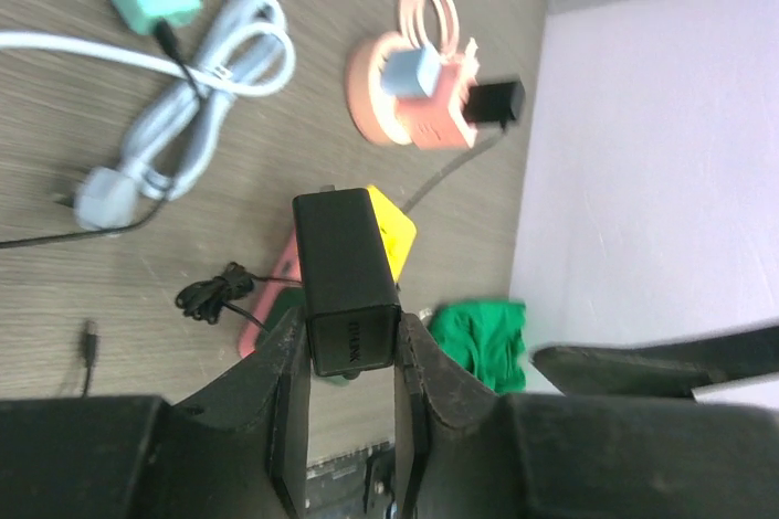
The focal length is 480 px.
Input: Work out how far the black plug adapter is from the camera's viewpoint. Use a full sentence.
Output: In camera coordinates, the black plug adapter has a depth of 0.130 m.
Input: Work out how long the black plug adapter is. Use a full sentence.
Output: The actual length of the black plug adapter is close to 0.058 m.
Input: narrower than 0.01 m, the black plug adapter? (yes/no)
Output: No.
